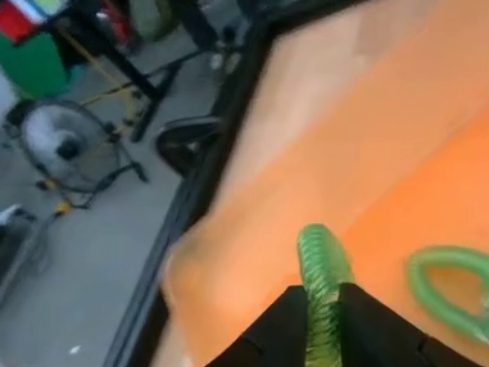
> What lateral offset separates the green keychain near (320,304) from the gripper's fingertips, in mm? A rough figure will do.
2 millimeters to the left
